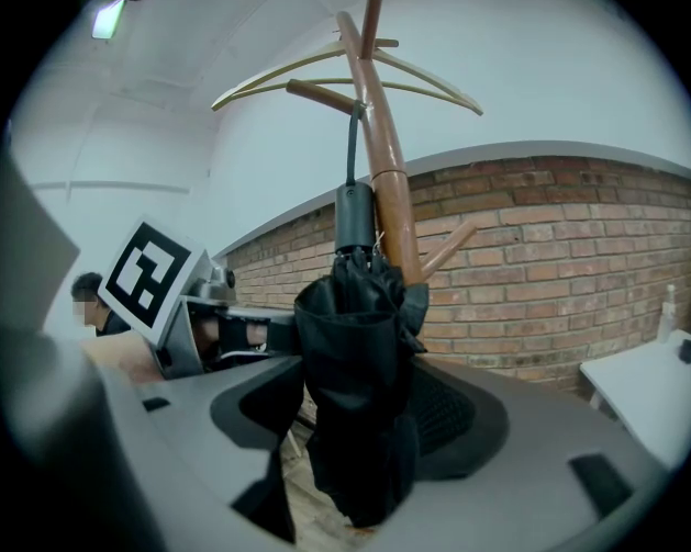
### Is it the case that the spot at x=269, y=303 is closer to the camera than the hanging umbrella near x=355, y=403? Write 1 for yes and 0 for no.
0

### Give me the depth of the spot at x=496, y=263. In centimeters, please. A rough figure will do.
40

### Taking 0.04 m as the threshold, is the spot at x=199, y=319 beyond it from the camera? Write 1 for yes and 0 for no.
1

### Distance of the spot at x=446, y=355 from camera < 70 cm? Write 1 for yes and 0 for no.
1

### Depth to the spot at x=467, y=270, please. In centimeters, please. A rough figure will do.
45

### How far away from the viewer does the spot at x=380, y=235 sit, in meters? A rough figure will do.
0.14

